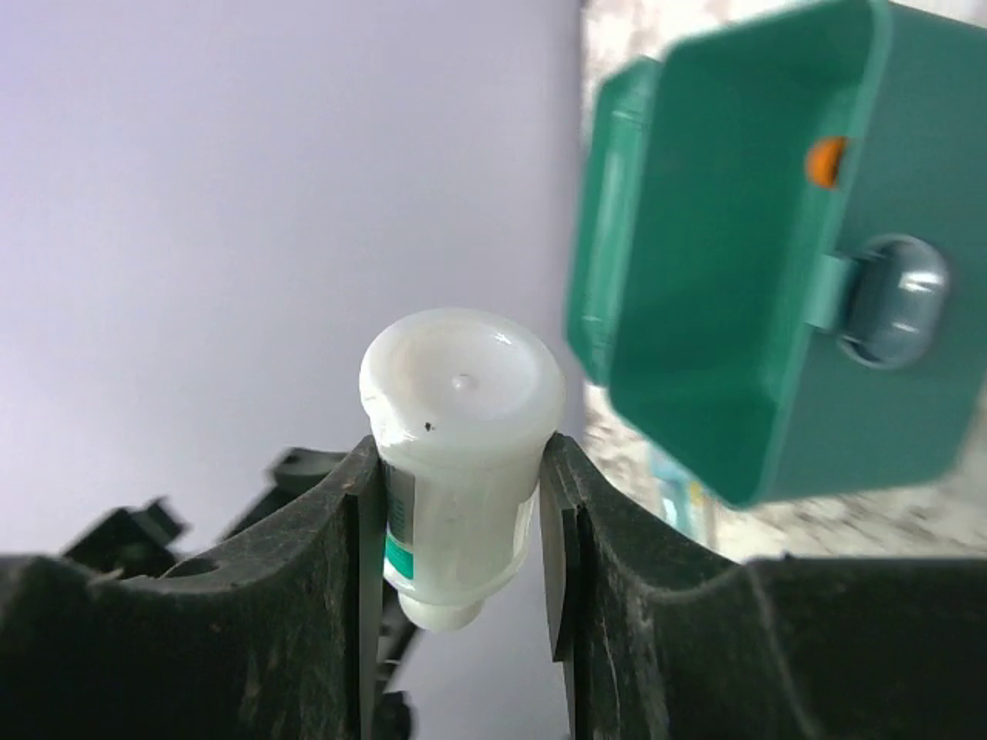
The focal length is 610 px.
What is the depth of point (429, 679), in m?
0.687
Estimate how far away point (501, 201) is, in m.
0.709
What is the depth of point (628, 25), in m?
0.608
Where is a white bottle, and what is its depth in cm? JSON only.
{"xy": [460, 386], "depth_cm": 12.7}
